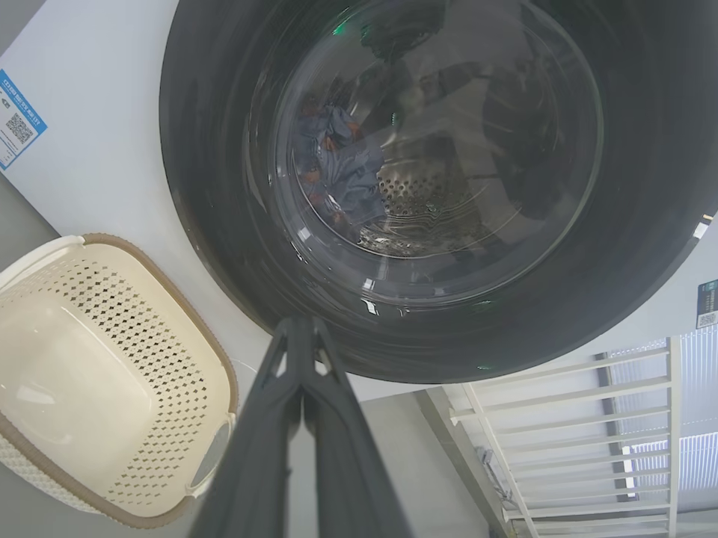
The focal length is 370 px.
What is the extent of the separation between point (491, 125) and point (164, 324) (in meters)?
0.437

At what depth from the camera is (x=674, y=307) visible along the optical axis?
40.4 centimetres

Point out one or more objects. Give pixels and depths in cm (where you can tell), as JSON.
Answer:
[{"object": "white railing", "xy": [581, 419]}, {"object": "clothes", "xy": [341, 165], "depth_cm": 43.0}]

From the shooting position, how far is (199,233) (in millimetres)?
355

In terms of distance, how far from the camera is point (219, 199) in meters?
0.337

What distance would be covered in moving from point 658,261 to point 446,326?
0.188 metres

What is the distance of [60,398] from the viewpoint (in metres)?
0.384

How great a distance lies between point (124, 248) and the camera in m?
0.387

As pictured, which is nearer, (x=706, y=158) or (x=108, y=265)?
(x=706, y=158)

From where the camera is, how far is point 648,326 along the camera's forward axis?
0.422m

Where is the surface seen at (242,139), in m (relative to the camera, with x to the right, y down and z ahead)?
(-0.104, -0.117, 0.316)

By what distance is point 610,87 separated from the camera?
28.3 cm

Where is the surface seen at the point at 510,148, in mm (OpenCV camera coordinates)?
(144, -116, 365)

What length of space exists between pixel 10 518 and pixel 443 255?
51.8cm

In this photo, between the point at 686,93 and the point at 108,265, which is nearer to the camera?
the point at 686,93

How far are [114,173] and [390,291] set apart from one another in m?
0.336

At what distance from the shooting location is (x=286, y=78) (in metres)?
0.303
